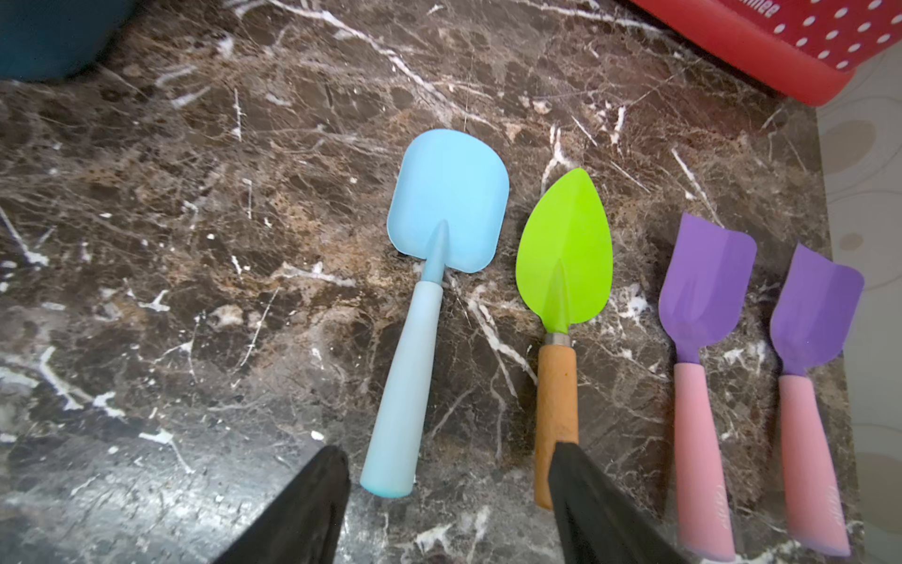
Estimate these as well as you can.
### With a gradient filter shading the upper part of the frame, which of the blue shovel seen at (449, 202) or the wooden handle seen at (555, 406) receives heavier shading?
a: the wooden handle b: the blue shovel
b: the blue shovel

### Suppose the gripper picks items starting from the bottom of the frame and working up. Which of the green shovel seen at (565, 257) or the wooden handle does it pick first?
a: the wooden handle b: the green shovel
a: the wooden handle

